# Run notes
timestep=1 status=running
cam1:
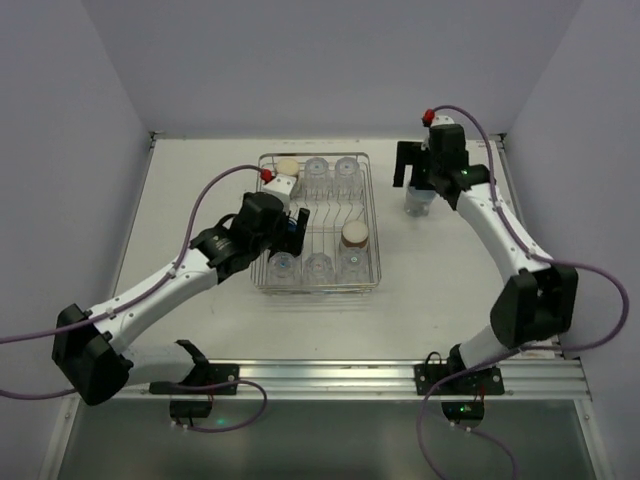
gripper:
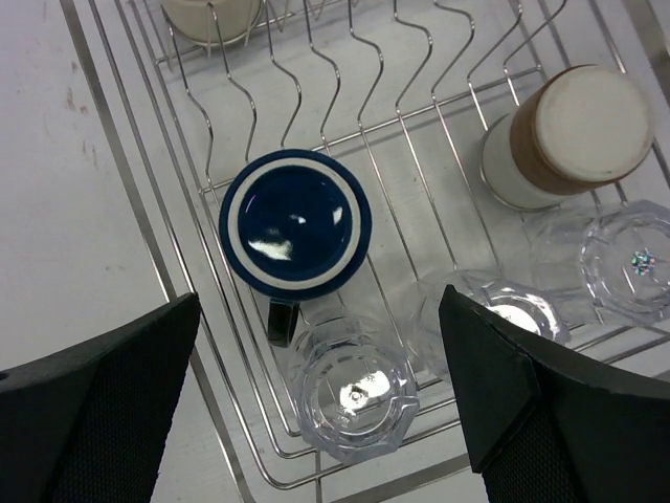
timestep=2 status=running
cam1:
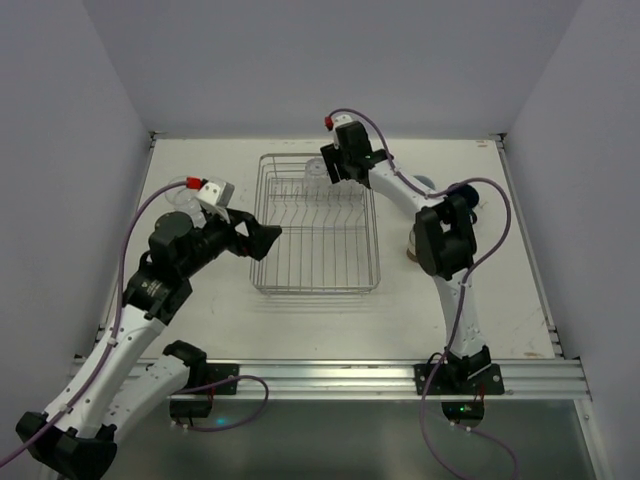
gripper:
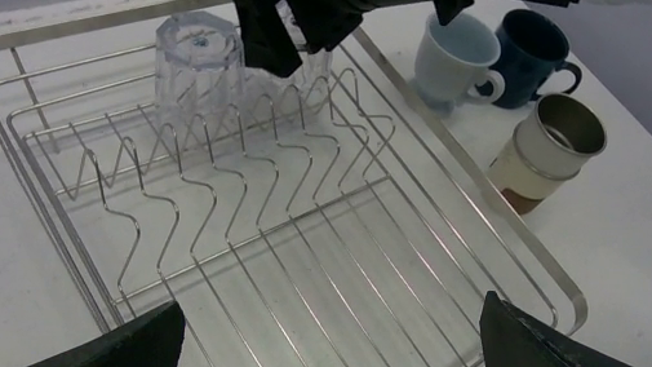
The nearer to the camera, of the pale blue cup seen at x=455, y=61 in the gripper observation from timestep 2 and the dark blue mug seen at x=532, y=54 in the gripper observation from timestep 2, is the pale blue cup.
